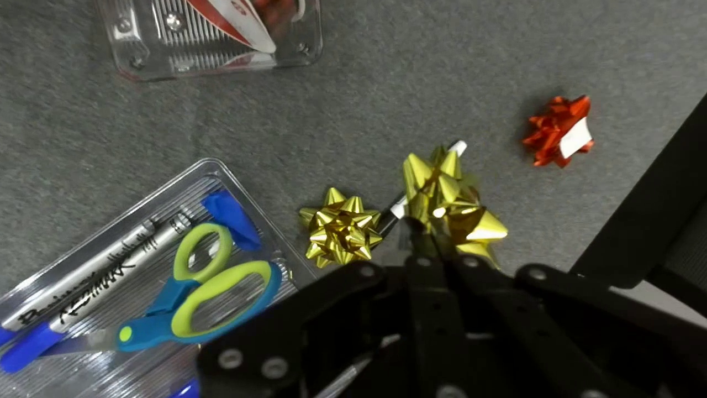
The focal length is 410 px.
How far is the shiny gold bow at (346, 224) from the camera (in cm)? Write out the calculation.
Real span: about 5.8 cm
Opposite edges: (308, 230), (378, 220)
Span in pixels = sqrt((378 - 308)^2 + (230 - 220)^2) = 71 px
Distance = focal length * real span / span in pixels = 410 * 5.8 / 71 = 33.5 cm
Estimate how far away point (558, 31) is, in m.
0.34
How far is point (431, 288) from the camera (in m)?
0.10
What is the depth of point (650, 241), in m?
0.91
